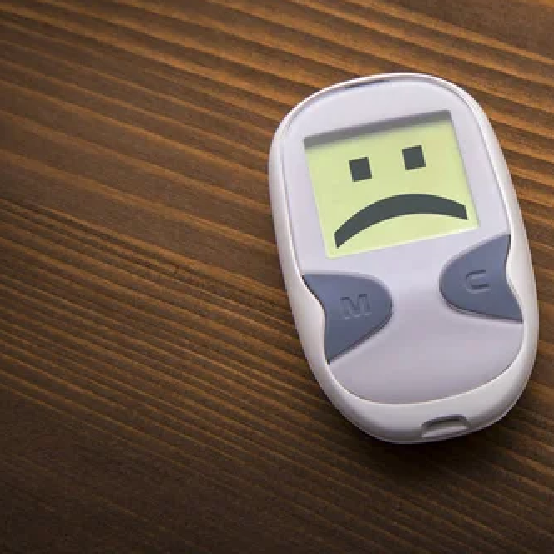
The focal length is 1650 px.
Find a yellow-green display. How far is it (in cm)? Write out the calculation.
Location: (391, 187)
Edges: (316, 201), (464, 174)
Size in pixels = √((464 - 316)² + (201 - 174)²) = 150 px
Real size ≈ 3.8 cm
Distance from the camera = focal length × real size / size in pixels = 1650 × 3.8 / 150 = 41.8 cm
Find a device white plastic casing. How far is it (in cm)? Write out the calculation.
Location: (312, 311)
Edges: (342, 84), (453, 434)
Size in pixels = √((453 - 342)² + (434 - 84)²) = 367 px
Real size ≈ 9.0 cm
Distance from the camera = focal length × real size / size in pixels = 1650 × 9.0 / 367 = 40.5 cm
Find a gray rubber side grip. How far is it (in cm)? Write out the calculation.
Location: (349, 309)
Edges: (336, 274), (361, 341)
Size in pixels = √((361 - 336)² + (341 - 274)²) = 72 px
Real size ≈ 1.8 cm
Distance from the camera = focal length × real size / size in pixels = 1650 × 1.8 / 72 = 41.2 cm
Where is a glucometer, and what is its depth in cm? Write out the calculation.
Location: (402, 257)
Edges: (359, 80), (449, 434)
Size in pixels = √((449 - 359)² + (434 - 80)²) = 365 px
Real size ≈ 9.1 cm
Distance from the camera = focal length × real size / size in pixels = 1650 × 9.1 / 365 = 41.1 cm
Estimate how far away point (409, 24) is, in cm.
44.7
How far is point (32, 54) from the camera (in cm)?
44.9
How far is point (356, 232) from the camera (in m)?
0.41
